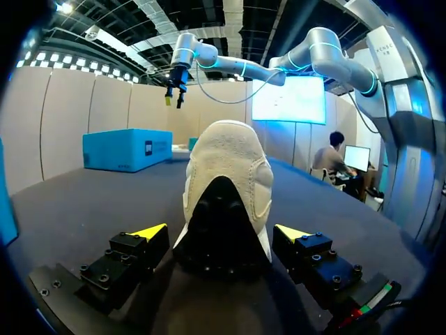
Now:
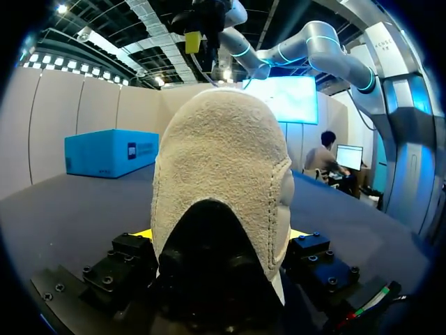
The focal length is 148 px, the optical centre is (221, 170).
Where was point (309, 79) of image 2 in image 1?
[318, 79]
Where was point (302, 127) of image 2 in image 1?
[311, 127]
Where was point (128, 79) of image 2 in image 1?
[138, 76]
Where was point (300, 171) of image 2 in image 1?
[308, 170]
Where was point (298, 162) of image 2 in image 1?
[306, 161]
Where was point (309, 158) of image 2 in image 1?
[317, 157]
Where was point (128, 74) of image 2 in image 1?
[138, 71]
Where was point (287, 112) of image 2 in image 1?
[296, 112]
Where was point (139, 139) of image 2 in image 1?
[155, 137]
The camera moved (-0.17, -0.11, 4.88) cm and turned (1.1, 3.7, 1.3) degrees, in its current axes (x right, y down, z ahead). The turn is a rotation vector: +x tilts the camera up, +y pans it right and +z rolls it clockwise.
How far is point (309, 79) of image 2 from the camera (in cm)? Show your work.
In image 1: (318, 79)
Lens distortion: too large to triangulate
Depth ≈ 136.1 cm
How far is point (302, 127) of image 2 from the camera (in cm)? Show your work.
In image 1: (311, 127)
Lens distortion: too large to triangulate
Depth ≈ 180.7 cm
